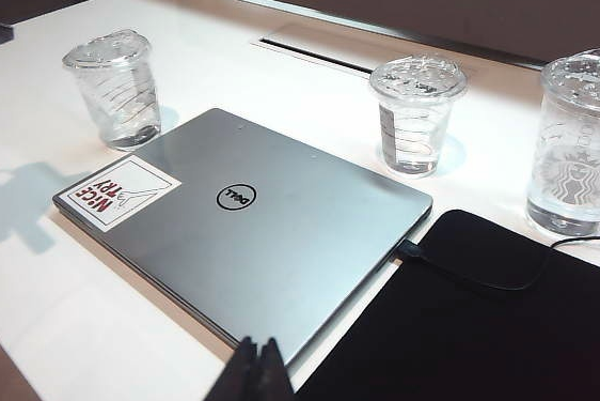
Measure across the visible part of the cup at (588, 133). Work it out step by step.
True span ~ 16.2 cm
Edges: (577, 235), (598, 49)
Span in the image = sqrt((598 - 577)**2 + (235 - 49)**2) = 187 px
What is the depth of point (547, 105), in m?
0.393
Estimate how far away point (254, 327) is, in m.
0.367
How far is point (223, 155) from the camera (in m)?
0.549
